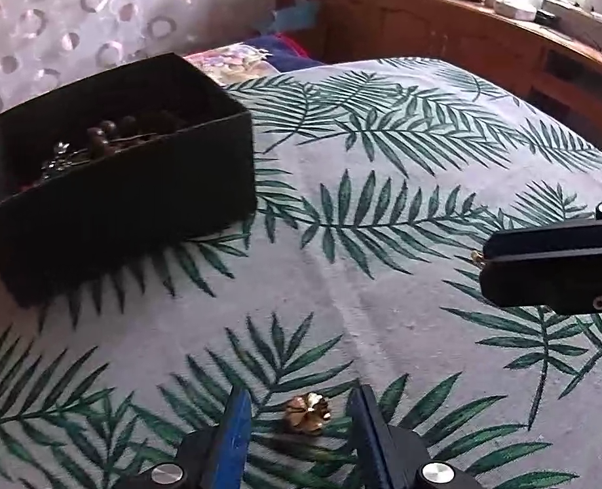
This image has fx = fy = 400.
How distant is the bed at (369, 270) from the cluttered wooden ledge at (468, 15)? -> 139.0 cm
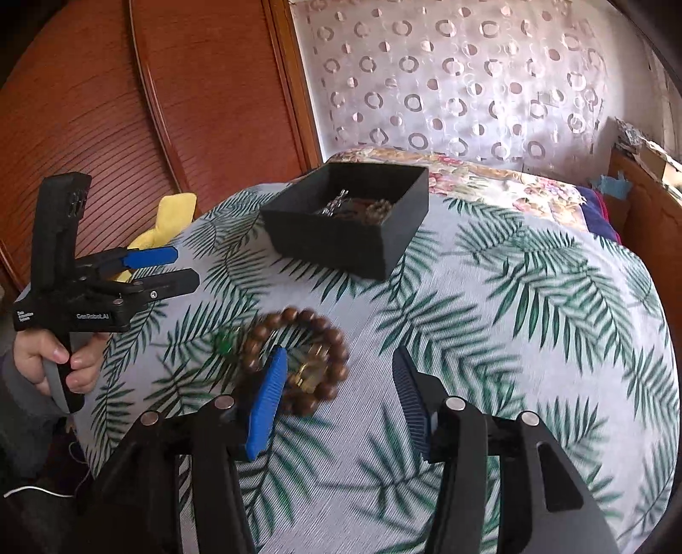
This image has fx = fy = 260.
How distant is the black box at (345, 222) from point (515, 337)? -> 15.0 cm
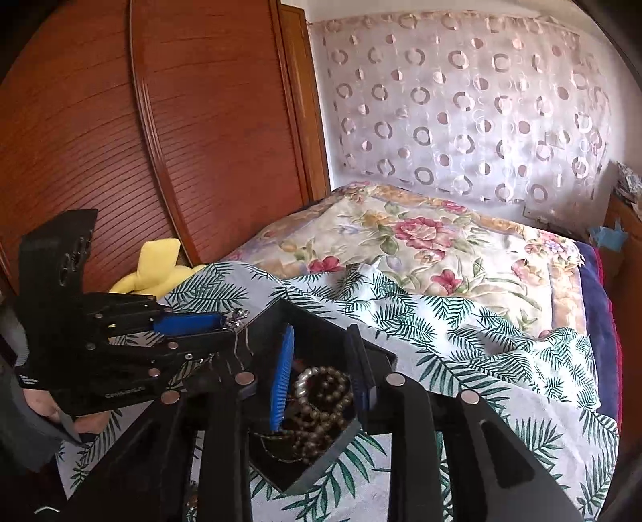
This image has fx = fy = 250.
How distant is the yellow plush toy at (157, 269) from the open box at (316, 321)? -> 54.4 cm
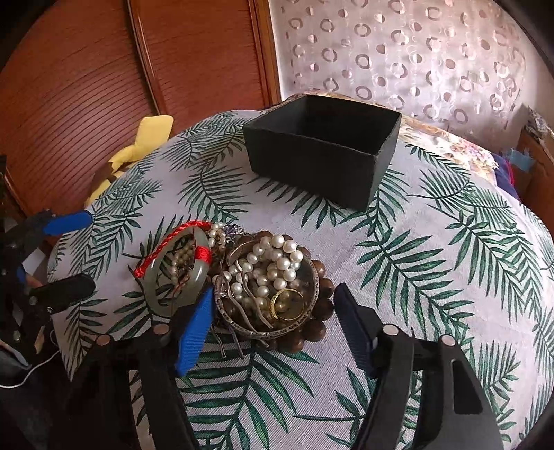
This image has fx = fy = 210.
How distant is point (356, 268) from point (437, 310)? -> 7.0 cm
